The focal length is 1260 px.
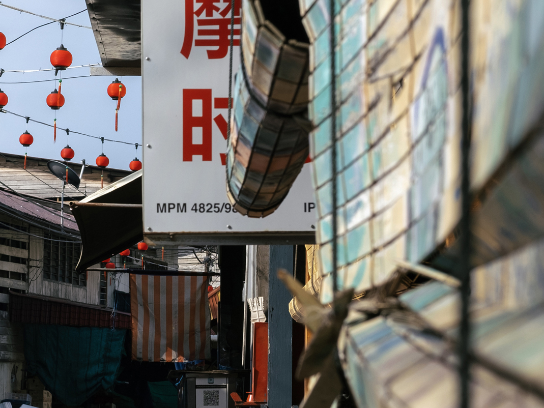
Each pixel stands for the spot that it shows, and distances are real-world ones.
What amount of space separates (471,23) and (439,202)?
0.25 meters

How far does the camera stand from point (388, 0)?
1728mm

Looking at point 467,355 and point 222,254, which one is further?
point 222,254

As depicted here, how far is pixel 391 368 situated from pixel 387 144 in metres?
0.47

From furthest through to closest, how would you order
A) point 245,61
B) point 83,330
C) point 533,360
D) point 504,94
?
point 83,330
point 245,61
point 504,94
point 533,360

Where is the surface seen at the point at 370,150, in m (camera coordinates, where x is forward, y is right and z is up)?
(1.89, 0.14, 0.08)

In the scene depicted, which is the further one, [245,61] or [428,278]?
[245,61]

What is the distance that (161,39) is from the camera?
6.32 m

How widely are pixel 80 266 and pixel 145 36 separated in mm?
4007

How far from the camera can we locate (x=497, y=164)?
100 cm

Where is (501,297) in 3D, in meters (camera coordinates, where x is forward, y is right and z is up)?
(1.08, 0.19, -0.08)

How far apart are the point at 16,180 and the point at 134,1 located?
98.0ft

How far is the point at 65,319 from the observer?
103 ft

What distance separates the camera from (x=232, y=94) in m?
3.93

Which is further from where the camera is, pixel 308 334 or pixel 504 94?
pixel 308 334

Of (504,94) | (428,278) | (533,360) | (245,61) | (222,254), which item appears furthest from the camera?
(222,254)

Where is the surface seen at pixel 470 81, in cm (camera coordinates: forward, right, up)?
(116, 17, 11)

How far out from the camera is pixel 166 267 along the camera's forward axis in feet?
134

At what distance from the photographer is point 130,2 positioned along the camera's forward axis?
1118 cm

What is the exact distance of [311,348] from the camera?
1.68 m

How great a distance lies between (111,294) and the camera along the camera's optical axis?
40222 millimetres

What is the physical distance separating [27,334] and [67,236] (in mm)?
3282

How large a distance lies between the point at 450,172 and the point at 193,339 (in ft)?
61.8
